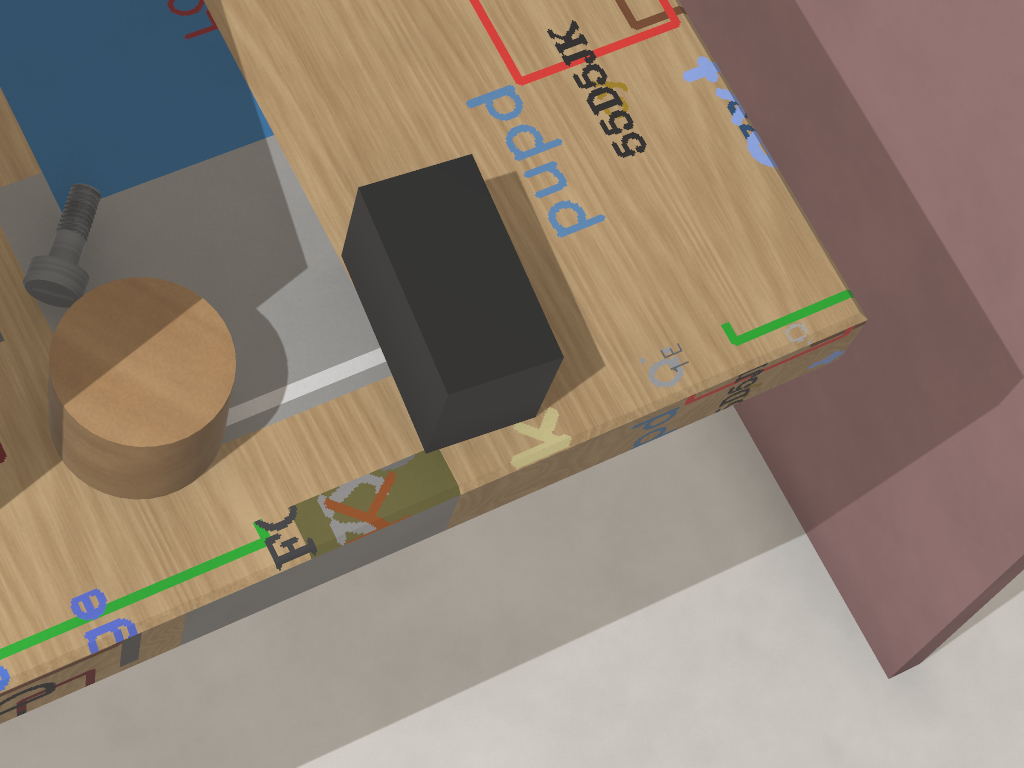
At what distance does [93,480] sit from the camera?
1.945 ft

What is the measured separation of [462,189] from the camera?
23.78 inches

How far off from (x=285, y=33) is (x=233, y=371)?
11.8 cm

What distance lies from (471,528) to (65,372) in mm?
740

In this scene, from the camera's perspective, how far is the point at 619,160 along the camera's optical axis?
658 mm

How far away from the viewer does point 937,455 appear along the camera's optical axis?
3.833ft

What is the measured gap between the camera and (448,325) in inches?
23.19

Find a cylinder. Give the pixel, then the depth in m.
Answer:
(140, 387), 0.573 m

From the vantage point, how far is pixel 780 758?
128.2 centimetres

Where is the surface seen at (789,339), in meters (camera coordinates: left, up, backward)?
(-0.072, 0.012, -0.646)

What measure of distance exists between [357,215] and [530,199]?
0.060 meters

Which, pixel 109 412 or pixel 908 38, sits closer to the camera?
pixel 109 412

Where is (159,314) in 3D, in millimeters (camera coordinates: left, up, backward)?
(82, 16, -581)

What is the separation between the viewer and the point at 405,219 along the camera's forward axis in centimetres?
59.8

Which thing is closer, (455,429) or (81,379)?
(81,379)

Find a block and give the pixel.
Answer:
(449, 303)

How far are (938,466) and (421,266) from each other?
24.51 inches

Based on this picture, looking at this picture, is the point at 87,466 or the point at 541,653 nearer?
the point at 87,466

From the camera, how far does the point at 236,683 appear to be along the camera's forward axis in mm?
1248
